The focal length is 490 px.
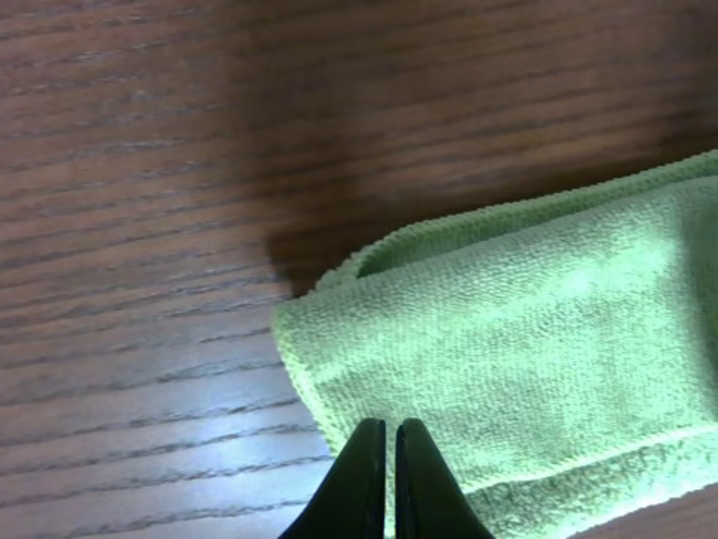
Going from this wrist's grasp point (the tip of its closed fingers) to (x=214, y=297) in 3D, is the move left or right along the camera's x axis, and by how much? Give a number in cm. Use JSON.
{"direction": "left", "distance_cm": 4.6}

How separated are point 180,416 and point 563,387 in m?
0.114

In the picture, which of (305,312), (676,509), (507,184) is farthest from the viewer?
(676,509)

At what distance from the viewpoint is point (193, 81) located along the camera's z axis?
0.131 metres

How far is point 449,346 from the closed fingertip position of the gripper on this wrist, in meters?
0.041

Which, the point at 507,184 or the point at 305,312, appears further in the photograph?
the point at 507,184

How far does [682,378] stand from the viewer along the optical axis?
0.137 m

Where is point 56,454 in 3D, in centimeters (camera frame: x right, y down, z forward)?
(-9.0, 5.5, 14.9)

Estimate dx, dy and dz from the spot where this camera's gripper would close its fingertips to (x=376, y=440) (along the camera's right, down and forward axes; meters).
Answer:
(-0.002, -0.005, -0.013)

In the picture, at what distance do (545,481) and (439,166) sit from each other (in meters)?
0.101

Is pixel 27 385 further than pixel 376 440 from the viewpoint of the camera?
Yes

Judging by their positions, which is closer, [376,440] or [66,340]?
[376,440]

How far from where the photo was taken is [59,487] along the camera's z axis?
151 mm

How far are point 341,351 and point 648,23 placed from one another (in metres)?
0.128

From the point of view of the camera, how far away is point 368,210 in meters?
0.141

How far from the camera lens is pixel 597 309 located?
0.132 meters

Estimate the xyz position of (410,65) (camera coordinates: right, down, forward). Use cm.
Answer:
(1.4, -5.7, 13.4)

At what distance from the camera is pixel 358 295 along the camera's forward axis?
121 millimetres

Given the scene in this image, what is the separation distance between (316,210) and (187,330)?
2.02 inches

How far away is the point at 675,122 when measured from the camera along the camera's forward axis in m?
0.142

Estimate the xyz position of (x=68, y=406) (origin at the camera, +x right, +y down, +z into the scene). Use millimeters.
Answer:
(-85, 40, 146)

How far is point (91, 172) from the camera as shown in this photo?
0.134m

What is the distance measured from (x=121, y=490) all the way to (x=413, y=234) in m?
0.119

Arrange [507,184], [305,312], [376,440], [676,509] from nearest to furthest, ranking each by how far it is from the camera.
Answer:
[376,440]
[305,312]
[507,184]
[676,509]

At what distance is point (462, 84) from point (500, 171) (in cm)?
2.7

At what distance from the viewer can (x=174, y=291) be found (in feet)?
0.466

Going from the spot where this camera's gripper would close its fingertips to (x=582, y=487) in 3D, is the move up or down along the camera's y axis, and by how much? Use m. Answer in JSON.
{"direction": "down", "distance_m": 0.034}
